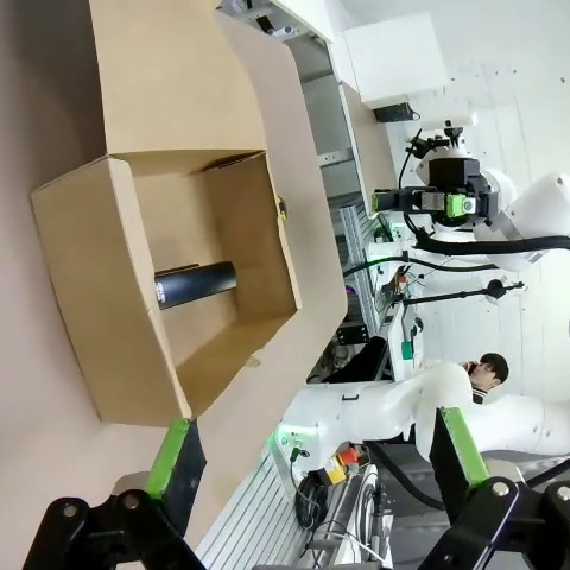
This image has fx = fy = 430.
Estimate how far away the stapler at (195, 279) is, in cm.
37.0
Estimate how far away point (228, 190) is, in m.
0.465
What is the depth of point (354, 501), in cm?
100.7
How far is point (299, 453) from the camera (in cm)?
85.3
